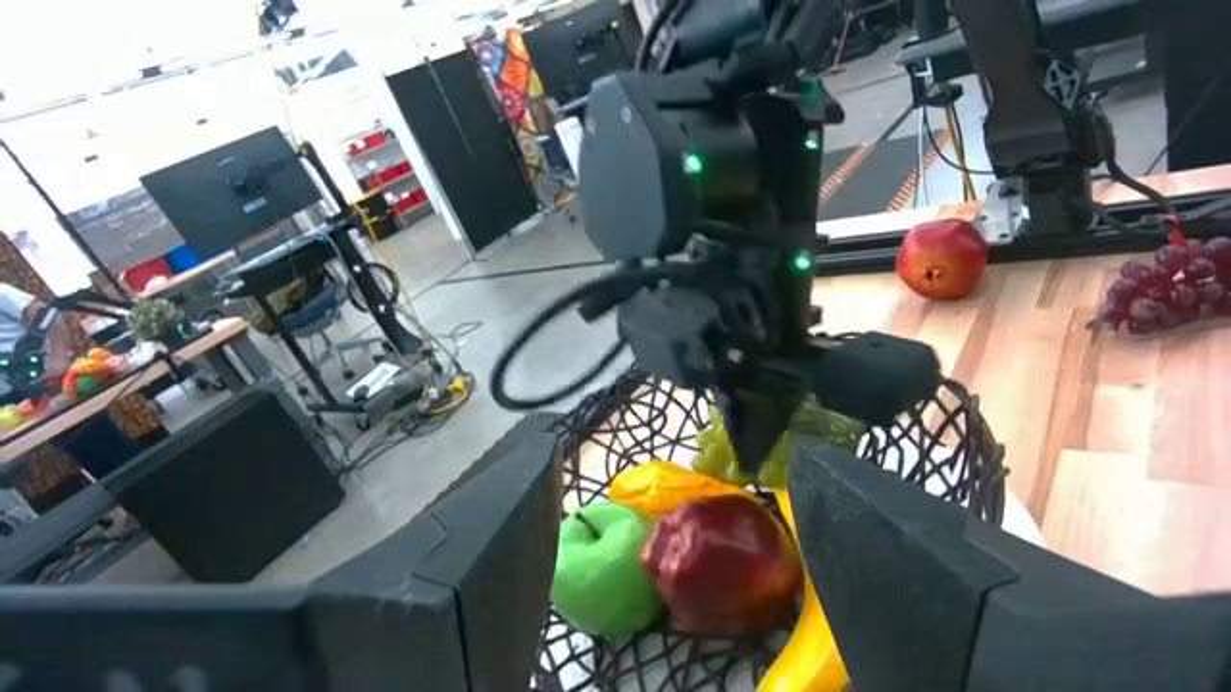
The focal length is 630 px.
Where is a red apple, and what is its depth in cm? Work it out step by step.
Position in the image: (943, 252)
Edge pixels: (941, 220), (941, 298)
Size in the image = 298 - 220 = 78 px
Physical size ≈ 7.5 cm
Depth = focal length × physical size / size in the image = 630 × 7.5 / 78 = 60.6 cm
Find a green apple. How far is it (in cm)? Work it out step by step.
Position in the image: (604, 596)
Edge pixels: (605, 502), (605, 637)
Size in the image = 637 - 502 = 135 px
Physical size ≈ 8.0 cm
Depth = focal length × physical size / size in the image = 630 × 8.0 / 135 = 37.3 cm
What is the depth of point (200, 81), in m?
4.33
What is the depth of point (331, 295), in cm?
340.4
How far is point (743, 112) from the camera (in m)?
0.28
